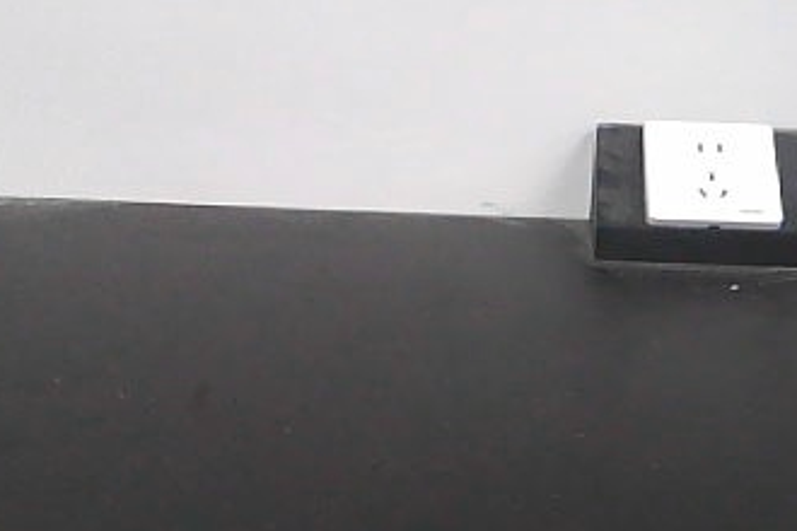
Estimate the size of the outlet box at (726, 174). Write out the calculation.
Physical span ≈ 8.4 cm
Opposite edges: (646, 174), (776, 174)
Apparent span = 776 - 646 = 130 px
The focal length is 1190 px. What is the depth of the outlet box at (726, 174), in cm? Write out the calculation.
Depth = focal length × physical span / apparent span = 1190 × 8.4 / 130 = 76.9 cm
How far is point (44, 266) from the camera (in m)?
0.712
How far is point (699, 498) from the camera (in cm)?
49.0
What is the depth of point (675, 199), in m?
0.753
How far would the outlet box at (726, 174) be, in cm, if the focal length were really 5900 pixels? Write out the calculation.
Depth = focal length × physical span / apparent span = 5900 × 8.4 / 130 = 381.2 cm
